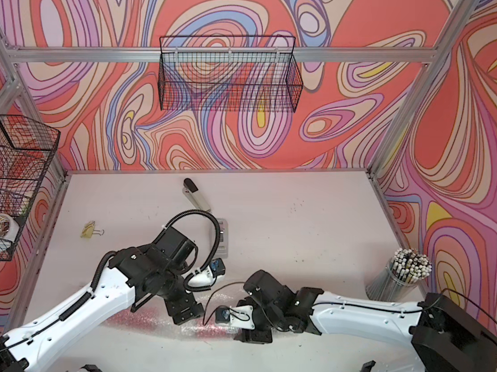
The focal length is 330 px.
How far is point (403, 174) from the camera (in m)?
1.09
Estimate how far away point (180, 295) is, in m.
0.67
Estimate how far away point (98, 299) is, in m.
0.49
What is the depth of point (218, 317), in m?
0.72
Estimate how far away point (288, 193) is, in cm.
114.5
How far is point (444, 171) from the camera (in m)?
0.91
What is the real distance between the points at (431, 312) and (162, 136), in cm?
91.1
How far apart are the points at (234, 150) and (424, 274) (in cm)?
69.3
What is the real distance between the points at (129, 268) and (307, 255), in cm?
63.9
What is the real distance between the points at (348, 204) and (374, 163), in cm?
22.8
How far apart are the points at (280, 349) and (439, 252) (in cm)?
53.8
